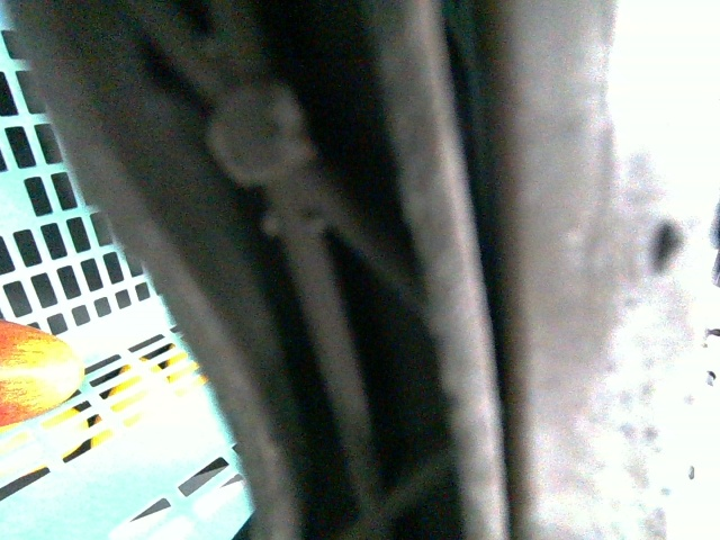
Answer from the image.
range to the spot at pixel (554,115): 5.8 centimetres
